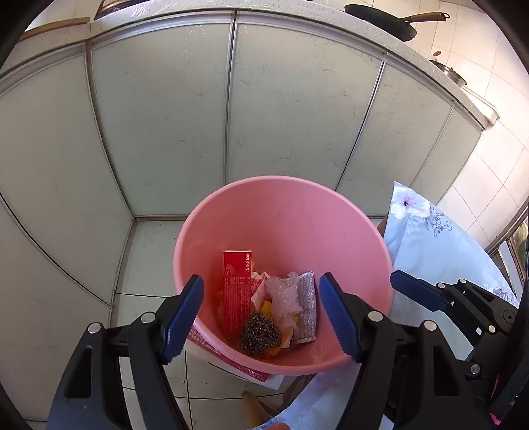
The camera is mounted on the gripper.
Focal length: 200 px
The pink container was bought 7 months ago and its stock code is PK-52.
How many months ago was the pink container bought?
The pink container was bought 7 months ago.
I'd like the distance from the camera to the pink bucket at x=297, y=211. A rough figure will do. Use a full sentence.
The pink bucket at x=297, y=211 sits 28 centimetres from the camera.
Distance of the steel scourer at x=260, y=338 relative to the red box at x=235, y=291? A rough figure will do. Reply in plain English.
Straight-line distance, the red box at x=235, y=291 to the steel scourer at x=260, y=338: 7 centimetres.
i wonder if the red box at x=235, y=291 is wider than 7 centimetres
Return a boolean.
False
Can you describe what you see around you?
I'm looking at a pink round container with a red box, a scourer and some other bits and pieces inside it. Behind it are pale grey cabinet panels under a countertop with a black pan on top, and there is a tiled floor below. A light blue patterned cloth hangs at the right, and black gripper parts show at the bottom of the view.
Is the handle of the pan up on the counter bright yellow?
No, it's black.
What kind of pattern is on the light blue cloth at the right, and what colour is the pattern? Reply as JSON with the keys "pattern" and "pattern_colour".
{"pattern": "floral", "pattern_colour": "blue"}
